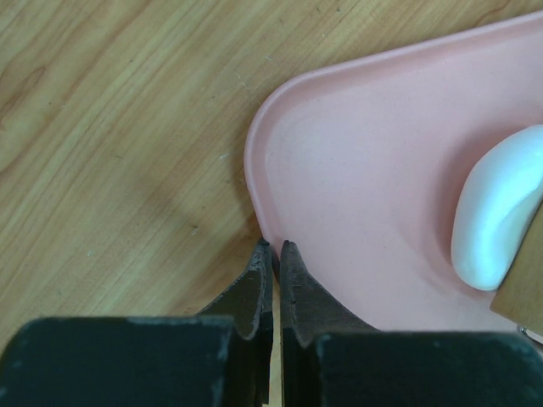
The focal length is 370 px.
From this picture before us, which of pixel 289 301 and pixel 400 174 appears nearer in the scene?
pixel 289 301

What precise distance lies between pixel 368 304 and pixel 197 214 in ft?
0.29

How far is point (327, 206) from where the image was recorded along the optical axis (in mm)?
157

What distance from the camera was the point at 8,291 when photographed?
0.462 feet

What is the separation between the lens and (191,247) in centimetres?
15.1

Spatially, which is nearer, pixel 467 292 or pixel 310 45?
pixel 310 45

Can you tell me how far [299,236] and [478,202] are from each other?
7.6 cm

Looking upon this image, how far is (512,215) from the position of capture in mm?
151

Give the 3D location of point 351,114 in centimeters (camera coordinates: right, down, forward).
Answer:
(3.4, -3.7, 15.3)

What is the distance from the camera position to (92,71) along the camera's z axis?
0.441 feet

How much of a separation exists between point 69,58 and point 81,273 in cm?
8.0

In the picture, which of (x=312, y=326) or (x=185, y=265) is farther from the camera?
(x=185, y=265)

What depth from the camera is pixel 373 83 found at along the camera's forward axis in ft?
0.50

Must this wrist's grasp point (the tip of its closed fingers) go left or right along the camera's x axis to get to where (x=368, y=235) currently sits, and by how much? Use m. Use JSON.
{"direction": "right", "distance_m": 0.041}

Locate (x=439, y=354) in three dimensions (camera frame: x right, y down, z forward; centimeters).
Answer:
(1.5, 1.4, 3.2)

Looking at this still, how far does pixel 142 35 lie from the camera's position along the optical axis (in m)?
0.14

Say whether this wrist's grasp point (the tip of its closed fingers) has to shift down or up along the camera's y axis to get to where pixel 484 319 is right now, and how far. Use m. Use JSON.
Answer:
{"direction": "down", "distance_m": 0.040}

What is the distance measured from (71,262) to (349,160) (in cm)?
11.9

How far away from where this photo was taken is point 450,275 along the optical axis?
173mm

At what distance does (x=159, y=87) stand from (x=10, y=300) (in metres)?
0.10

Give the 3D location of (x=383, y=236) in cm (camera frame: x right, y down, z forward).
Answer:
(5.1, 1.5, 16.4)

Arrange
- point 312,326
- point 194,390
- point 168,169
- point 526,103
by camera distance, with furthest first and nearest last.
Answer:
point 526,103 > point 168,169 > point 312,326 > point 194,390

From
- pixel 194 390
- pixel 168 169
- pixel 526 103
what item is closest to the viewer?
pixel 194 390

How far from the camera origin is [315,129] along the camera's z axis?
151mm

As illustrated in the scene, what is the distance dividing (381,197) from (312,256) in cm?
4.0

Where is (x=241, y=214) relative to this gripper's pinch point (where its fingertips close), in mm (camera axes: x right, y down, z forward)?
(-15, -14, 3)

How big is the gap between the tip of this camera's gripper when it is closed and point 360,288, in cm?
4.6
